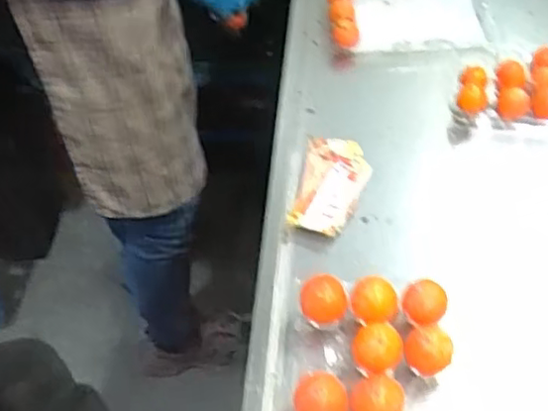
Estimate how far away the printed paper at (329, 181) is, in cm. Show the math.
Opposite edges: (345, 139), (318, 233)
Actual size ≈ 10.9 cm
Apparent size = √((345 − 318)² + (233 − 139)²) = 98 px
Focal length ≈ 630 px
Distance from the camera = focal length × actual size / apparent size = 630 × 10.9 / 98 = 70.1 cm
